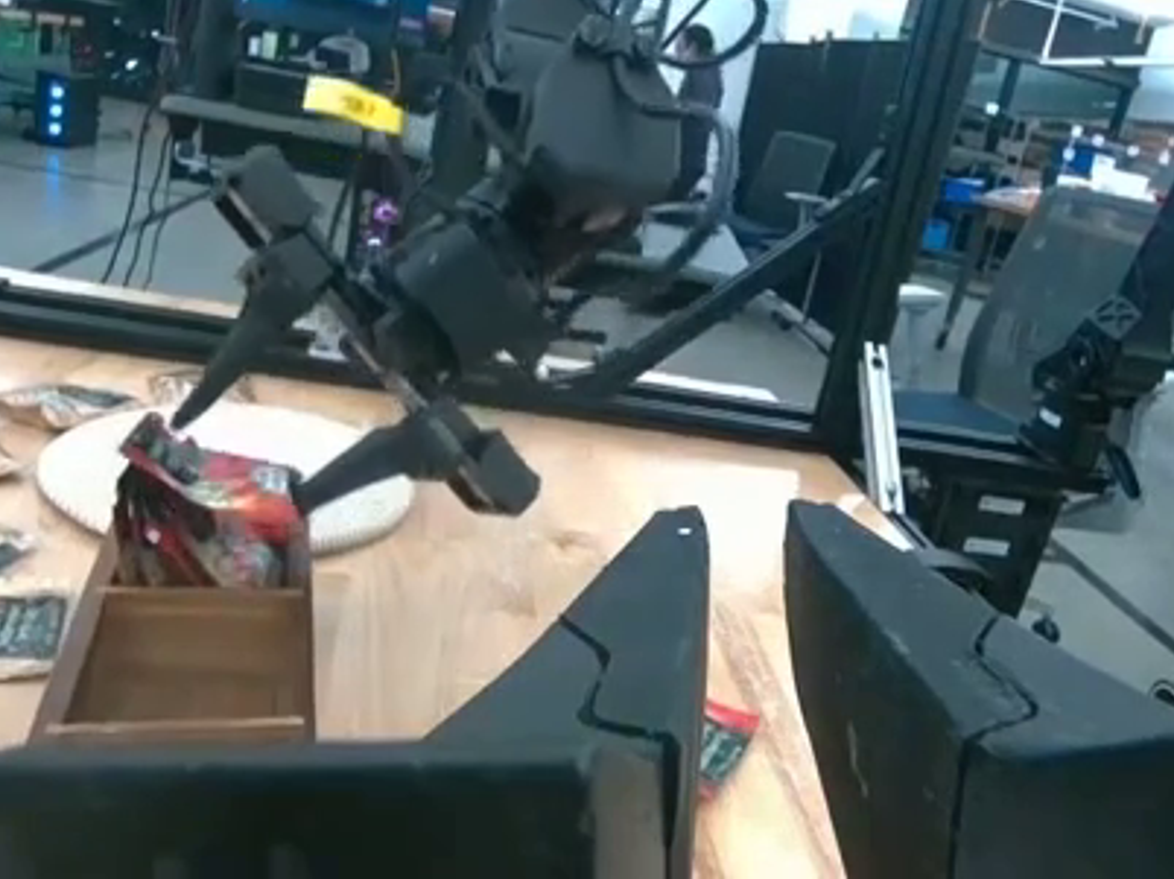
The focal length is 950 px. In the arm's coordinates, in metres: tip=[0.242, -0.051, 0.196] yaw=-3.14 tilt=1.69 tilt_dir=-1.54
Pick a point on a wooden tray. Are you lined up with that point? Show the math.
Wooden tray: at (217, 690)
Spot straight below the gripper: below the image
Error right in the image ≈ -0.122 m
Error up in the image ≈ 0.174 m
Image right, in the arm's axes = (cos(yaw), sin(yaw)) = (cos(-3.14), sin(-3.14)) = (-1.000, -0.002)
Image up, in the arm's axes = (-sin(yaw), cos(yaw)) = (0.002, -1.000)
Move = error right × image right + error up × image up = -0.122 × (-1.000, -0.002) + 0.174 × (0.002, -1.000) = (0.122, -0.174) m
New position = tip + move = (0.242, -0.051) + (0.122, -0.174) = (0.364, -0.225) m
Length of the move = √(0.122² + (-0.174)²) = 0.213 m
Lined up (within 0.02 m)? 0.213 ≥ 0.02, so no
